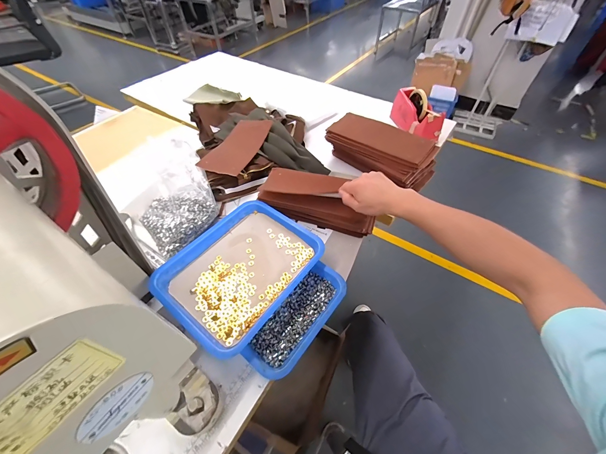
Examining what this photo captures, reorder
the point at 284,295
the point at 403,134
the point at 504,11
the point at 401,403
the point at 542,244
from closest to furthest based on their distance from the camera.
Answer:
the point at 284,295, the point at 401,403, the point at 403,134, the point at 504,11, the point at 542,244

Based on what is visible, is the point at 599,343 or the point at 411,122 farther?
the point at 411,122

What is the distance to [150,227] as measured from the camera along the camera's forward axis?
0.56m

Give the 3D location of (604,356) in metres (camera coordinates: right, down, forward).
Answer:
(0.288, 0.124, 0.247)

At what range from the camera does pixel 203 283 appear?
48.9 cm

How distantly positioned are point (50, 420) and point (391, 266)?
131.7 cm

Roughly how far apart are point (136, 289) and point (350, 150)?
1.825 ft

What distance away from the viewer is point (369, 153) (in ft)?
2.08

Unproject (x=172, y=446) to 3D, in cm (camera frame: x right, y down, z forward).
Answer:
(-18.7, 31.5, 37.0)

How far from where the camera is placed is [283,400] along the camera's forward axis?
0.79 metres

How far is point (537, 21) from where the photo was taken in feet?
4.66

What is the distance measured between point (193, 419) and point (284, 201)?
1.380 feet

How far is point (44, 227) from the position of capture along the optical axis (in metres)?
0.21

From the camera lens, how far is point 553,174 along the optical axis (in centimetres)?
167.1

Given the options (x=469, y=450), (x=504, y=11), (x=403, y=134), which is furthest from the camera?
(x=504, y=11)

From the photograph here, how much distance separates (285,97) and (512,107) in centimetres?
191.0

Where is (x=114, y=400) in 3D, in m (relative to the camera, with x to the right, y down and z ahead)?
(-0.135, 0.124, 0.185)

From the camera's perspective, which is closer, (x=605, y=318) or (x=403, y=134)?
(x=605, y=318)

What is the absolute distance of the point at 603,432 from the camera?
9.38 inches

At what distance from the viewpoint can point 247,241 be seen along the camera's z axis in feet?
1.81

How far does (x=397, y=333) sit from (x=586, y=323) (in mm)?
1041

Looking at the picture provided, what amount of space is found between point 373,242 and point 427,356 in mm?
578
